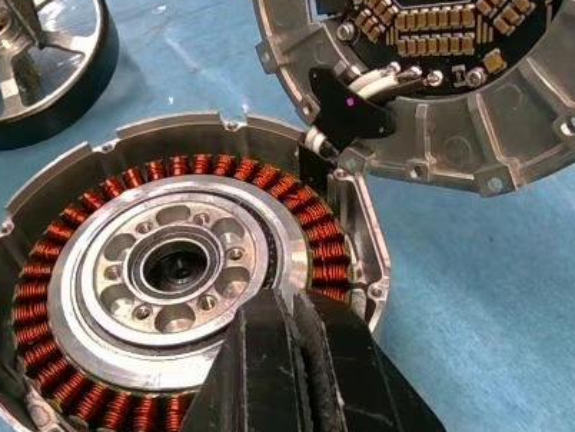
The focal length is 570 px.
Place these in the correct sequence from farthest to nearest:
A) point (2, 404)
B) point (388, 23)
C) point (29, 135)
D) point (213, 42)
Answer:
1. point (213, 42)
2. point (29, 135)
3. point (388, 23)
4. point (2, 404)

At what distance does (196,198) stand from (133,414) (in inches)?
2.10

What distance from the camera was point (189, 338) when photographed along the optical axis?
0.111 meters

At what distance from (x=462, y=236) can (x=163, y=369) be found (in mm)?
89

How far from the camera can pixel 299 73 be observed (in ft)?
0.452

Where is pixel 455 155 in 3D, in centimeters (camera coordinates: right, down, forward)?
(3.3, -1.2, 11.7)

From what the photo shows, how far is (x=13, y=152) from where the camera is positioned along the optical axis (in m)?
0.192

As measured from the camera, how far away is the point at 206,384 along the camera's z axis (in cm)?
7.3

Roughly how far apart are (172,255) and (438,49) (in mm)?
72

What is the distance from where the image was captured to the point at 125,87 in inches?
8.26

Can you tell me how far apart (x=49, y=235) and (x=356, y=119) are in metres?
0.079

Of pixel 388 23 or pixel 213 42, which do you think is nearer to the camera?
pixel 388 23

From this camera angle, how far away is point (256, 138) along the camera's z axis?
15.0cm

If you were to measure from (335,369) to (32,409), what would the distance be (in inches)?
2.98

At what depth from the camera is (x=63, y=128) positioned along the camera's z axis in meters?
0.196

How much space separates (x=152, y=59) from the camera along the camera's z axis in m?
0.221

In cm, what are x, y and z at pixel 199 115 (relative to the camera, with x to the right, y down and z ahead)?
(-2.3, -2.6, 14.9)

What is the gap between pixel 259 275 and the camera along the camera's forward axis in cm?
11.9

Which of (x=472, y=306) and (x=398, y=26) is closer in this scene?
(x=398, y=26)

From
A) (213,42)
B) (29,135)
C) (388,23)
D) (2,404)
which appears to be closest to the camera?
(2,404)

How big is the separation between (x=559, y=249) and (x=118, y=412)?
11.6 cm

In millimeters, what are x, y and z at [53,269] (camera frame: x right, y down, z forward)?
(-54, 12, 127)
